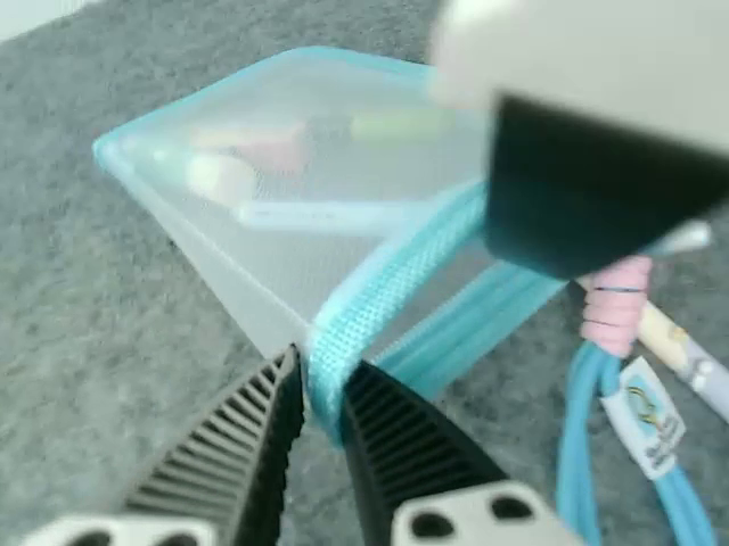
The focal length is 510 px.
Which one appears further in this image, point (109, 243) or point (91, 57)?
point (91, 57)

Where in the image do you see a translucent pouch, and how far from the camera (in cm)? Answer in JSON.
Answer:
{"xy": [285, 228], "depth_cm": 20.5}

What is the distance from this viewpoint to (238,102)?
26.4 centimetres

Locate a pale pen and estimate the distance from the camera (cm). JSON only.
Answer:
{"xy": [681, 353], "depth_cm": 16.8}

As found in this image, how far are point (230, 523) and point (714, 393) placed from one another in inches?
6.18

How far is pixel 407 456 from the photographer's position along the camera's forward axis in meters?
0.09

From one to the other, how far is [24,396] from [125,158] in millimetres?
116

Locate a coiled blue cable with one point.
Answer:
(576, 438)

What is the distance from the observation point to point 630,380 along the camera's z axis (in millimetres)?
166

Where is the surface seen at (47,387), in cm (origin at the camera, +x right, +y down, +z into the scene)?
(-12.4, 4.3, 20.2)

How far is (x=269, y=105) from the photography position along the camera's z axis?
0.26 m

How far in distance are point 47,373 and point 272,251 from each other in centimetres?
10.3

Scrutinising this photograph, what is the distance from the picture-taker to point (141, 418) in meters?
0.19

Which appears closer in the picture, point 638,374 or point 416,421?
point 416,421

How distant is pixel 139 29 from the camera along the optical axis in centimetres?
30.1

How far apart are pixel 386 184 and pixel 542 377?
96mm

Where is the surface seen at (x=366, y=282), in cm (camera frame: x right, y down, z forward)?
(0.1, 0.1, 11.1)

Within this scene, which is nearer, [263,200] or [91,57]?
[263,200]

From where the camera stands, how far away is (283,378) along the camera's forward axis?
0.355ft

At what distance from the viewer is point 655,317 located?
17.2 centimetres
